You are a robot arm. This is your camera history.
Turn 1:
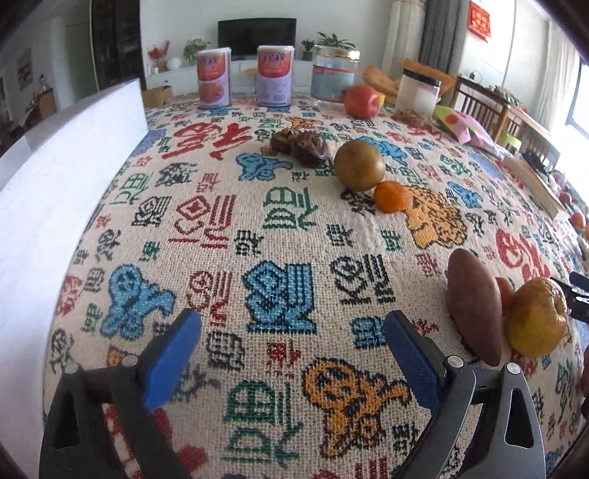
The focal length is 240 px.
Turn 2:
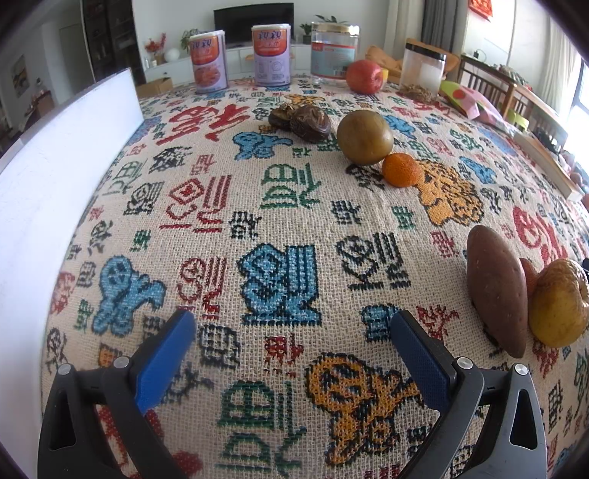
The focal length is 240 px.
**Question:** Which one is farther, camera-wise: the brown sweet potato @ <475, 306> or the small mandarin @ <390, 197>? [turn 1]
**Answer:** The small mandarin

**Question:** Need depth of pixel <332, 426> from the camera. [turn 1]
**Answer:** 4 in

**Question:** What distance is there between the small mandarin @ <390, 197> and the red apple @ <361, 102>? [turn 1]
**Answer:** 10 in

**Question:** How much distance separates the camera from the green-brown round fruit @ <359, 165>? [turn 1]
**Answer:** 7 in

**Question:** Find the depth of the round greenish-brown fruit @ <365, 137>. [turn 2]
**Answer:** 6 in

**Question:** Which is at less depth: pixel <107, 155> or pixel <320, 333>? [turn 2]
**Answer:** Pixel <320, 333>

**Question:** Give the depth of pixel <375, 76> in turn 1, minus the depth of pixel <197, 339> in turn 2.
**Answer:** 58 in

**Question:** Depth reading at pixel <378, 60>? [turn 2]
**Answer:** 56 in

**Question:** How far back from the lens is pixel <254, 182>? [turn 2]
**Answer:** 7 in

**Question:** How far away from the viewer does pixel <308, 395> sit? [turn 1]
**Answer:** 4 in

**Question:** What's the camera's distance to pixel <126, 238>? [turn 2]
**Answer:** 6 in

